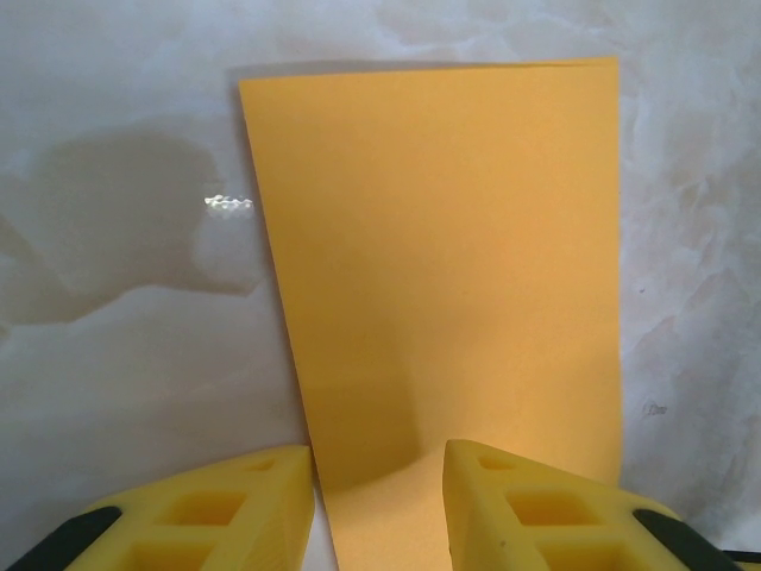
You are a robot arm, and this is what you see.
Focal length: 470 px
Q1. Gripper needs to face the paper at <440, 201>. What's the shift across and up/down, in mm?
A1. right by 13 mm, up by 46 mm

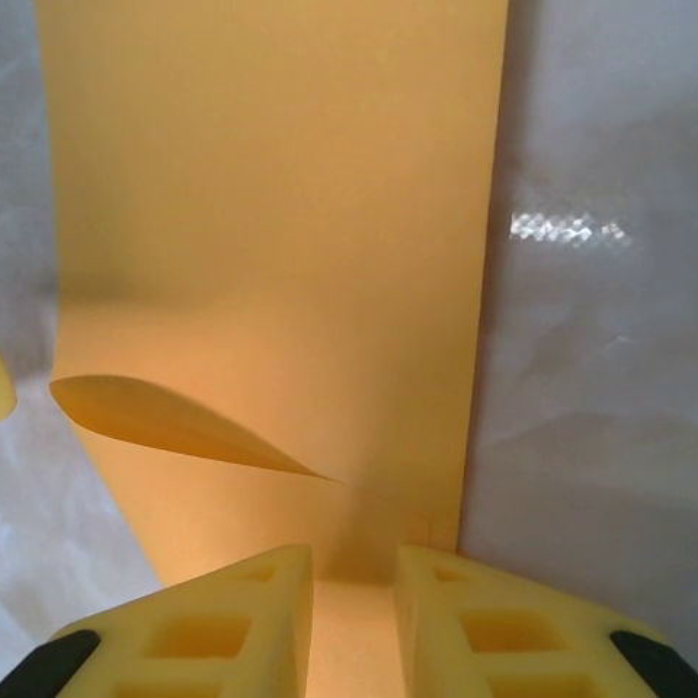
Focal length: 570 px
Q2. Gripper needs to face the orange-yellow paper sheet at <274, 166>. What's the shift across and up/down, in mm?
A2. left by 13 mm, up by 60 mm

